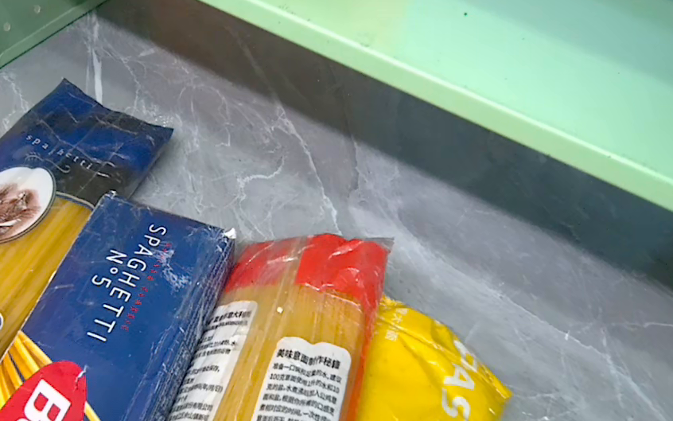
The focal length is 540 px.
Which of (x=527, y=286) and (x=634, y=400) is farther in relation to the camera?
(x=527, y=286)

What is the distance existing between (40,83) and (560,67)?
320 millimetres

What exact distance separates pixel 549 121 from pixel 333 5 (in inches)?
3.99

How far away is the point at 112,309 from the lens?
0.219 metres

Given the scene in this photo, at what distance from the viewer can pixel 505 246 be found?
364 millimetres

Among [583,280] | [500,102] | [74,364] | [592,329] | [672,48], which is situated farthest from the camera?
[583,280]

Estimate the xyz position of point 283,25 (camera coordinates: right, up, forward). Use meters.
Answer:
(-0.025, 0.074, 0.237)

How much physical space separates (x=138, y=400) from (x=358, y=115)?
0.891 ft

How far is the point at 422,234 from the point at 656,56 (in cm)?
14.3

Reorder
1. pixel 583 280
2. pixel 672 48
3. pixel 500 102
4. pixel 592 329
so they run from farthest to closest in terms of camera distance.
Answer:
1. pixel 583 280
2. pixel 592 329
3. pixel 672 48
4. pixel 500 102

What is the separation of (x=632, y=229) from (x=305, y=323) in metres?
0.278

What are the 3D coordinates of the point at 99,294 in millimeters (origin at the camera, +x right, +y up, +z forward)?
(-106, -35, 222)

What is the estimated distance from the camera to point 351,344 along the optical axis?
227 millimetres

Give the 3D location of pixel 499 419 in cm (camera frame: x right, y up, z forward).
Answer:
(7.5, -9.4, 26.3)

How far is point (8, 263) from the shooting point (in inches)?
9.04

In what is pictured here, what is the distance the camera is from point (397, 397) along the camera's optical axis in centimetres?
23.7

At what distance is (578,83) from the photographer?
0.250m

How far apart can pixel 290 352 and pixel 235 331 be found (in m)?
0.030

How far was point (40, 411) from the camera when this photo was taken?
0.181 meters

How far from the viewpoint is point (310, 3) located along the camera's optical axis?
24.5 centimetres

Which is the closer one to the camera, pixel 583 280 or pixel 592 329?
pixel 592 329

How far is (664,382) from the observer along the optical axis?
12.77 inches

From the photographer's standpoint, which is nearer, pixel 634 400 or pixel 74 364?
pixel 74 364
